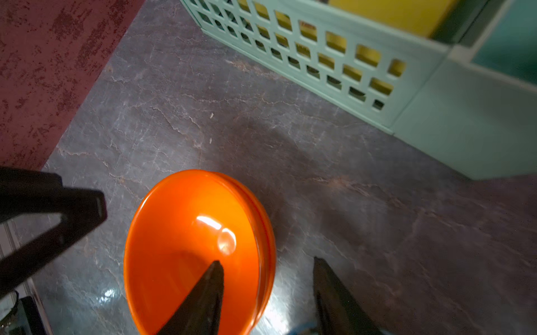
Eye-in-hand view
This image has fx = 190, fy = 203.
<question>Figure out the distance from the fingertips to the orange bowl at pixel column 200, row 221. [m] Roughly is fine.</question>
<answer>Approx. 0.09 m.</answer>
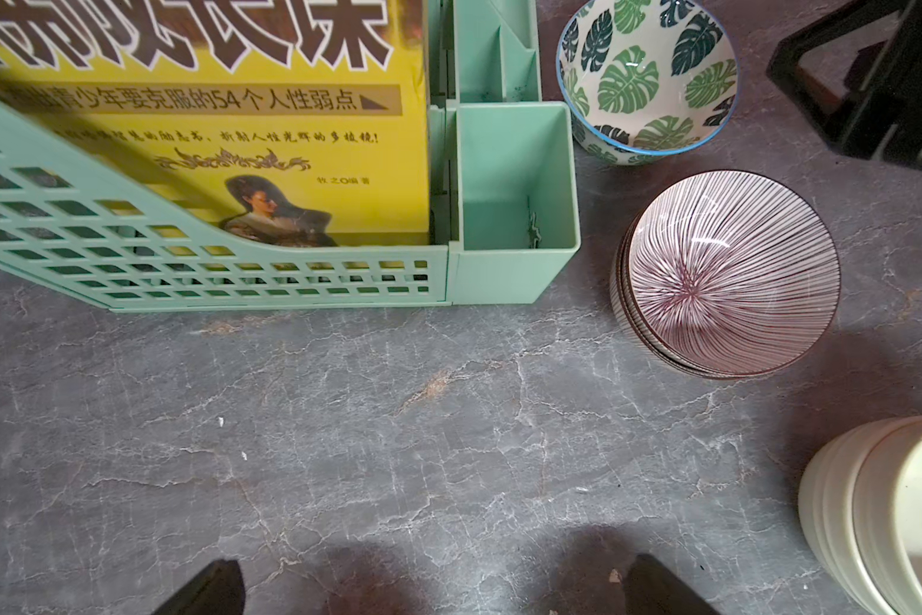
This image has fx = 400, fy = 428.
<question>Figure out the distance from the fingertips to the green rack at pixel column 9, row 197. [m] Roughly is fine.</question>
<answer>Approx. 0.21 m.</answer>
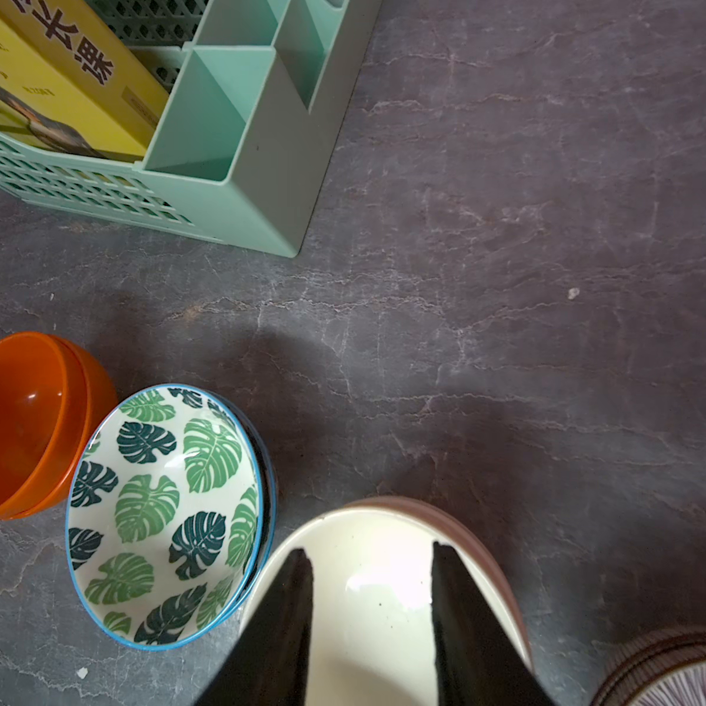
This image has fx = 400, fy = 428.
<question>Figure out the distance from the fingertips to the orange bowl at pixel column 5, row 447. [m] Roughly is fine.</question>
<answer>Approx. 0.32 m.</answer>
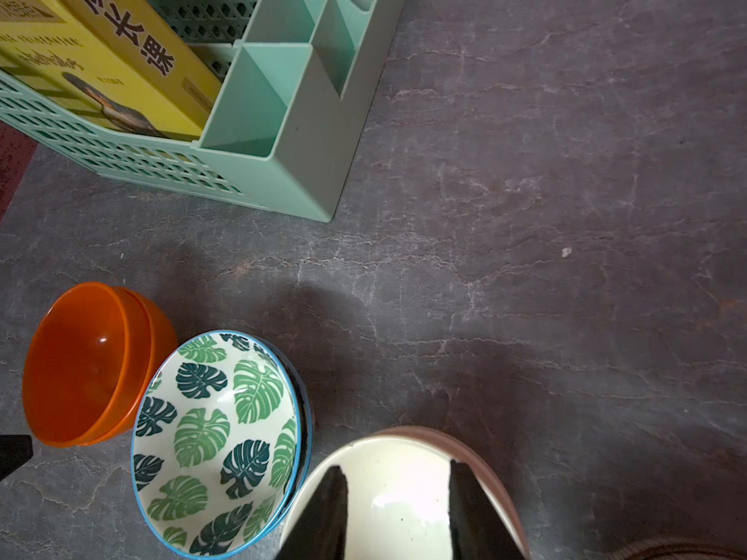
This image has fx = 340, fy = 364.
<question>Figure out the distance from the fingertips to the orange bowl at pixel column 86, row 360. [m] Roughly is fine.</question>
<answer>Approx. 0.32 m.</answer>
